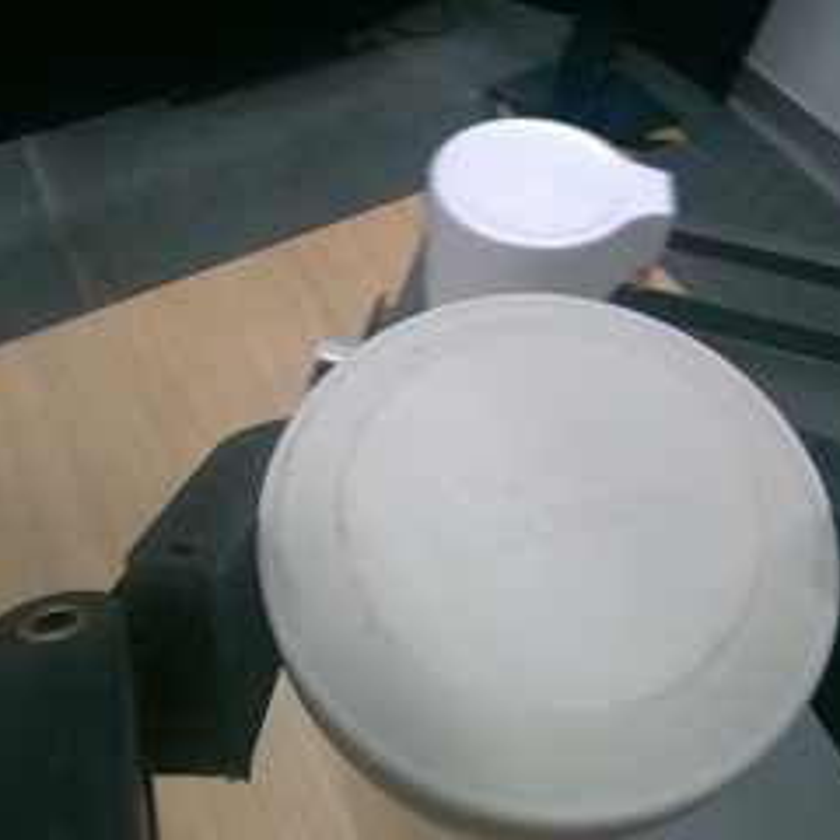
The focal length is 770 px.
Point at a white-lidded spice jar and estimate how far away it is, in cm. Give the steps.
Position in the image: (551, 558)
Opposite edges: (260, 563), (838, 563)
Size in pixels = 838 - 260 = 578 px
Real size ≈ 5.7 cm
Depth = focal length * real size / size in pixels = 770 * 5.7 / 578 = 7.6 cm
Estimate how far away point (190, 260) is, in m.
1.427
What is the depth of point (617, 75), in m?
1.704
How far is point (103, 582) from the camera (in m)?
0.440
